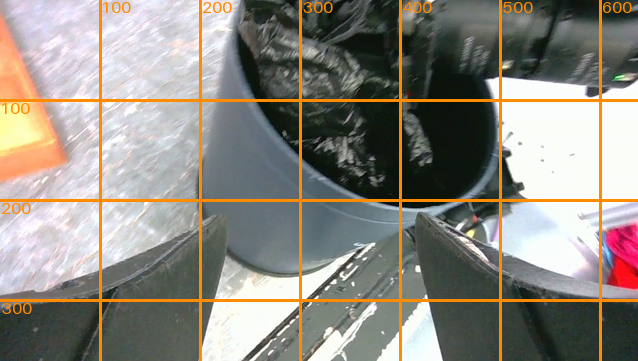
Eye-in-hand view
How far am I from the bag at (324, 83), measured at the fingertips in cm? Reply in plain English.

It's 8.8 centimeters.

